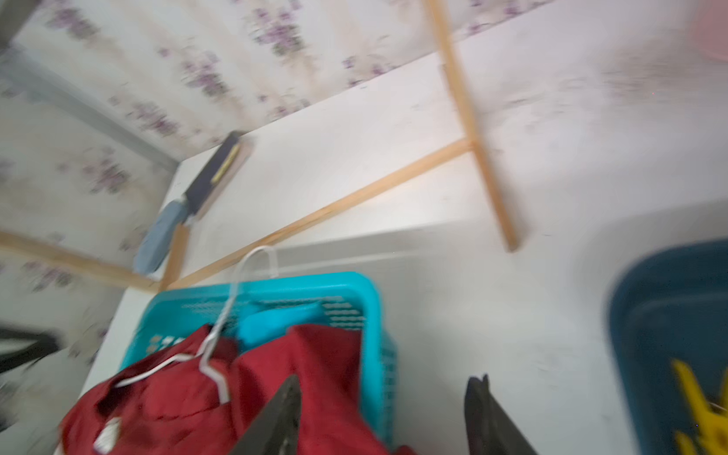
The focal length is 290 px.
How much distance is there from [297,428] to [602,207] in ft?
0.970

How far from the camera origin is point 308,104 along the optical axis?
0.637 meters

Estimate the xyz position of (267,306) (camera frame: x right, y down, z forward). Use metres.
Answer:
(-0.095, 0.074, 0.301)

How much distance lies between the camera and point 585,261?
244 mm

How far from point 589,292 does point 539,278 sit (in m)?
0.037

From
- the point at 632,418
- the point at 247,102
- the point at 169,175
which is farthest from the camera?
the point at 169,175

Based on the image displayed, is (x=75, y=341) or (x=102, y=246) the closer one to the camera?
(x=75, y=341)

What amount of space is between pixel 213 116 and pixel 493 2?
61.7 centimetres

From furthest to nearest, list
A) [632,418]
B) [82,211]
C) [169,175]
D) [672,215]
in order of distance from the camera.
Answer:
[169,175]
[82,211]
[672,215]
[632,418]

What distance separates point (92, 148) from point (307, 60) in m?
0.581

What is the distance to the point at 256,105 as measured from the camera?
66.3 centimetres

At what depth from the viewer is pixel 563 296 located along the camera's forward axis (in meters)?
0.243

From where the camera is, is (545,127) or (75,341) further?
(75,341)

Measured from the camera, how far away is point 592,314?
8.97 inches

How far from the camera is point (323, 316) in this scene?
261mm

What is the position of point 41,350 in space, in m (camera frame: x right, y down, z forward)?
(-0.247, 0.088, 0.241)

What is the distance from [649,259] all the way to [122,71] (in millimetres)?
884

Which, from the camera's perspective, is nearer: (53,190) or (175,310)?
(175,310)

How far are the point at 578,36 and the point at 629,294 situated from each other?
0.306 meters

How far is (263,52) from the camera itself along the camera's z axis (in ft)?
1.820

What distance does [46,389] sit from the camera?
62.7cm

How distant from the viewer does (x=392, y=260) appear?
34.8 cm

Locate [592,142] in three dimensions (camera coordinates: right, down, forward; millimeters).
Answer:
(227, -78, 279)
